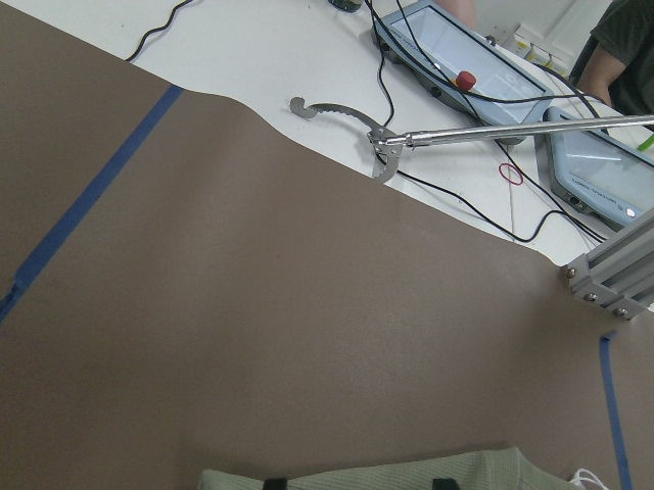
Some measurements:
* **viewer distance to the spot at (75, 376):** 22.8cm.
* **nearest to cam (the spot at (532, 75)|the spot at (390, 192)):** The spot at (390, 192).
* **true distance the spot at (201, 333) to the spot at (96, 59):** 23.3cm.
